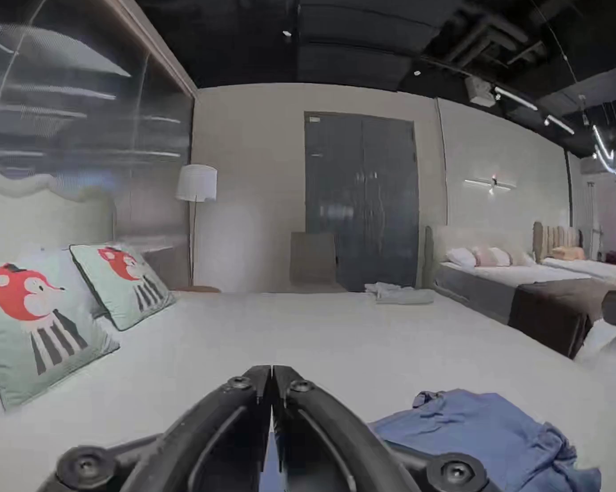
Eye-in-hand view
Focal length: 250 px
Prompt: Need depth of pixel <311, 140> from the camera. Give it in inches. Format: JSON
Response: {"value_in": 112.9}

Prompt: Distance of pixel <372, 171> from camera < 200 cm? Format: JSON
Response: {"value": false}

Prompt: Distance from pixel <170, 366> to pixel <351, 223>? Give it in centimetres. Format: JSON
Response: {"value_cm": 264.2}

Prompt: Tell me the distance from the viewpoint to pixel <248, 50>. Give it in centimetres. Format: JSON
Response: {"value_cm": 271.0}

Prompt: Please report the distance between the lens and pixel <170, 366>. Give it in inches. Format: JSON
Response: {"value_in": 21.2}

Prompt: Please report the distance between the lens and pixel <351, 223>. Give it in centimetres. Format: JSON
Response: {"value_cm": 296.5}

